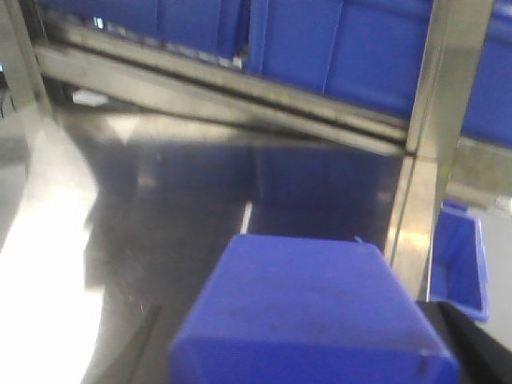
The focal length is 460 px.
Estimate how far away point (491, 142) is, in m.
0.67
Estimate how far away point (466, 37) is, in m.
0.54
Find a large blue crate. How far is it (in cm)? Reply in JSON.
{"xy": [351, 50], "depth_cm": 64.9}
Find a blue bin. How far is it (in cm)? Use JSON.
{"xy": [304, 348], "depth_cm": 7.3}
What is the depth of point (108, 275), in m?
0.42
